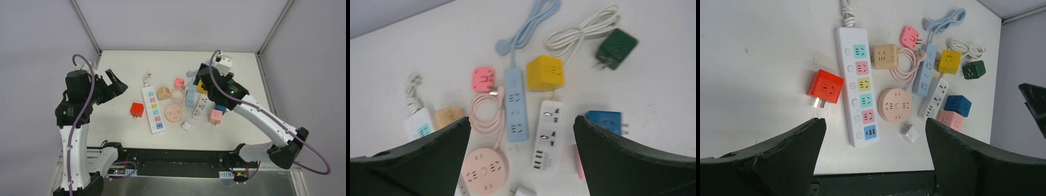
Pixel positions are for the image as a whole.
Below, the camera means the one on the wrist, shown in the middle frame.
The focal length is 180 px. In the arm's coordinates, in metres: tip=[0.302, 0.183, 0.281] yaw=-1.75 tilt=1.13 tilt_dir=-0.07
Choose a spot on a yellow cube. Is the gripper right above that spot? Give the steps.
Yellow cube: pixel (545, 73)
Where the gripper would land: (550, 132)
Error right in the picture ~ -0.001 m
Error up in the picture ~ 0.115 m
Picture right, in the arm's axes = (cos(yaw), sin(yaw)) = (cos(-1.75), sin(-1.75)) = (-0.178, -0.984)
Picture up, in the arm's axes = (-sin(yaw), cos(yaw)) = (0.984, -0.178)
Move = error right * picture right + error up * picture up = -0.001 * (-0.178, -0.984) + 0.115 * (0.984, -0.178) = (0.113, -0.019) m
New position = tip + move = (0.302, 0.183) + (0.113, -0.019) = (0.415, 0.164) m
Length of the move = sqrt(0.113**2 + (-0.019)**2) = 0.115 m
Lined up (within 0.02 m)? 0.115 >= 0.02, so no
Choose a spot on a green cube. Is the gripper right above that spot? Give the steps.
Green cube: pixel (617, 48)
Where the gripper would land: (550, 132)
Error right in the picture ~ 0.146 m
Error up in the picture ~ 0.165 m
Picture right, in the arm's axes = (cos(yaw), sin(yaw)) = (cos(-1.75), sin(-1.75)) = (-0.178, -0.984)
Picture up, in the arm's axes = (-sin(yaw), cos(yaw)) = (0.984, -0.178)
Move = error right * picture right + error up * picture up = 0.146 * (-0.178, -0.984) + 0.165 * (0.984, -0.178) = (0.136, -0.173) m
New position = tip + move = (0.302, 0.183) + (0.136, -0.173) = (0.438, 0.010) m
Length of the move = sqrt(0.136**2 + (-0.173)**2) = 0.220 m
Lined up (within 0.02 m)? 0.220 >= 0.02, so no
